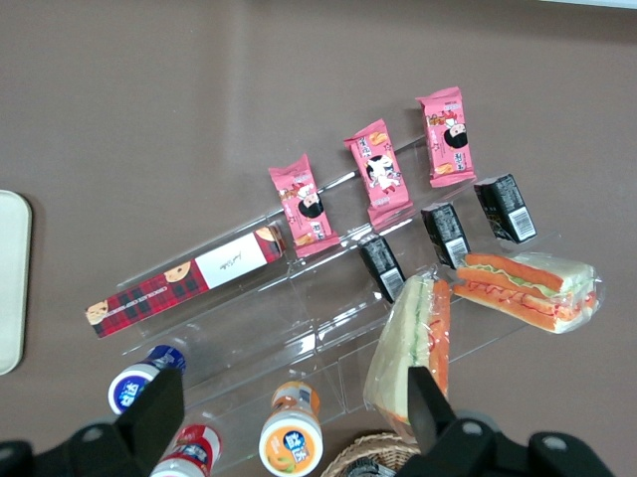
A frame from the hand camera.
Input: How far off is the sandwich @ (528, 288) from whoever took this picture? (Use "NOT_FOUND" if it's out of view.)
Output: It's about 32.5 centimetres away.
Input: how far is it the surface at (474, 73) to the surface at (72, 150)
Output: I'd say 58.1 centimetres.
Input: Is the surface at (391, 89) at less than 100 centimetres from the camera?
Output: Yep.
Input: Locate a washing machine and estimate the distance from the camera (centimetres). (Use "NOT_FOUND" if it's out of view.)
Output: NOT_FOUND
